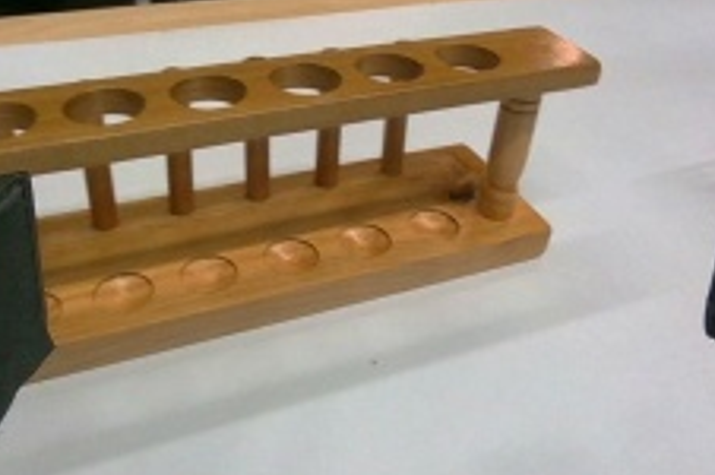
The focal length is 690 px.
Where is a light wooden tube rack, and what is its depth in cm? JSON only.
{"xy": [185, 267], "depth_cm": 24.6}
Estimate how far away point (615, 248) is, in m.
0.288
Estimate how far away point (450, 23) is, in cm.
48.1
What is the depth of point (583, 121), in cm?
37.5
